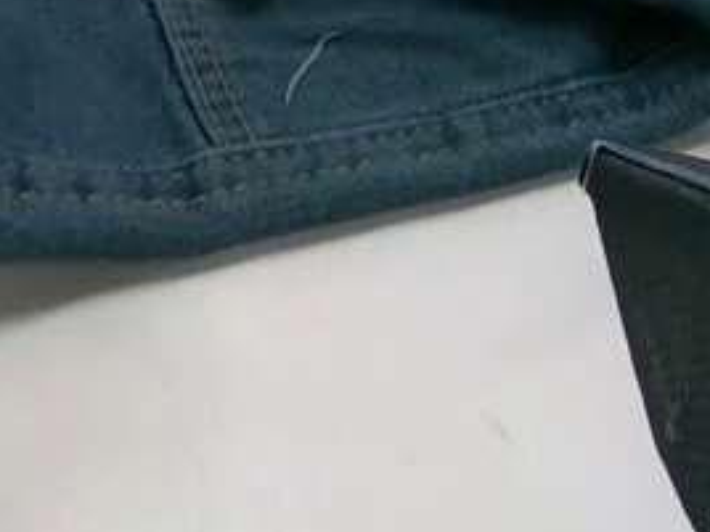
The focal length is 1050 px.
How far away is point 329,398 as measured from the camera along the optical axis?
0.190 metres

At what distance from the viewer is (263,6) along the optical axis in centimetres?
21.5

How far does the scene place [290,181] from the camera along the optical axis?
200 millimetres

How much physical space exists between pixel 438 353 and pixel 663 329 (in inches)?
4.05

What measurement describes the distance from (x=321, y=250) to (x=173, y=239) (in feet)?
0.100

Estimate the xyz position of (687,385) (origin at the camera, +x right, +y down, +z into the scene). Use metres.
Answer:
(0.027, 0.009, 0.093)

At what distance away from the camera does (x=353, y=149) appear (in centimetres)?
20.7

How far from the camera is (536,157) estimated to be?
0.700ft

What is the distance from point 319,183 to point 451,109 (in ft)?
0.110

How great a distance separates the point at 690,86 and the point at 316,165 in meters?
0.077

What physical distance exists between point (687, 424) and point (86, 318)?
124 mm

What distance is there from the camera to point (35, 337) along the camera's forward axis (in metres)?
0.188

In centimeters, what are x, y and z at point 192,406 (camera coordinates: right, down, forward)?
(-2.9, 2.5, 18.6)

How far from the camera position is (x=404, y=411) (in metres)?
0.190

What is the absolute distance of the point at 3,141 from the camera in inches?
7.37

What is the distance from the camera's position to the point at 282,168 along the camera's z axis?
201 mm

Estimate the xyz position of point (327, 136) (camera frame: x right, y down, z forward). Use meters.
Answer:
(-0.006, -0.026, 0.207)
